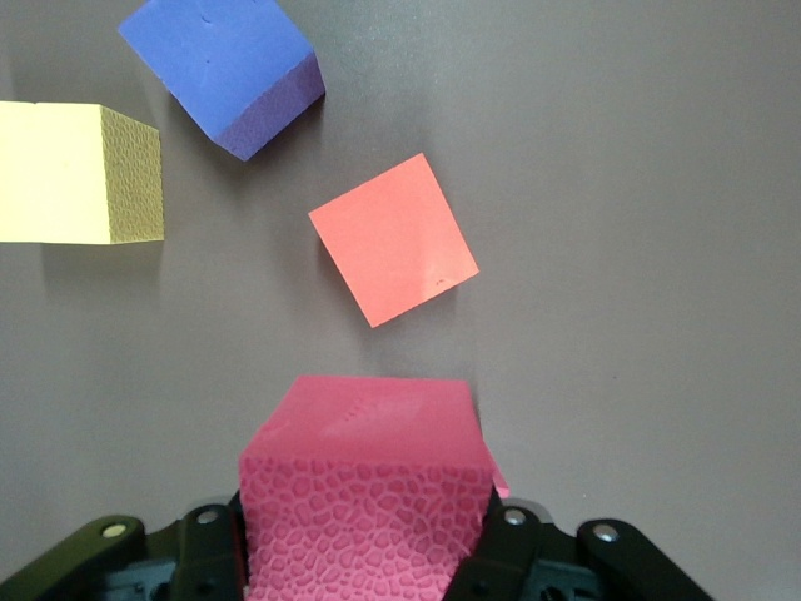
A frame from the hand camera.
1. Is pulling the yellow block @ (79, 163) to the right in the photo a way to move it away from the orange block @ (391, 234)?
no
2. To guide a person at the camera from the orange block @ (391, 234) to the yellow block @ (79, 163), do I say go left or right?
left
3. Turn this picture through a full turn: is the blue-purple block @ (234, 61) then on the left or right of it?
left
